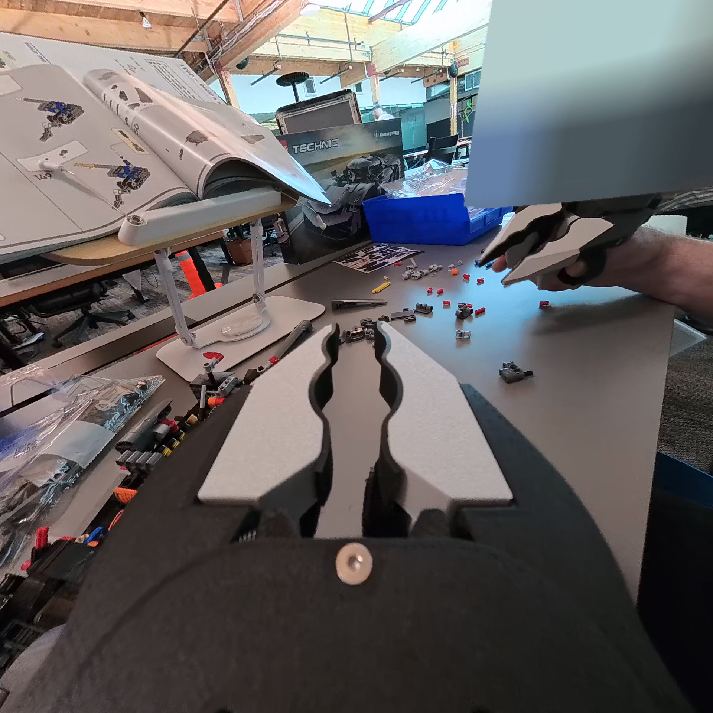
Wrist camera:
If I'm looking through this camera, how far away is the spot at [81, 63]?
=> ~366 millimeters
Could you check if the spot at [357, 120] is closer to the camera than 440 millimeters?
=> no
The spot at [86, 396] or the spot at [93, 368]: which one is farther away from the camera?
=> the spot at [93, 368]
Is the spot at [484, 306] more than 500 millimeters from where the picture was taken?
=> no
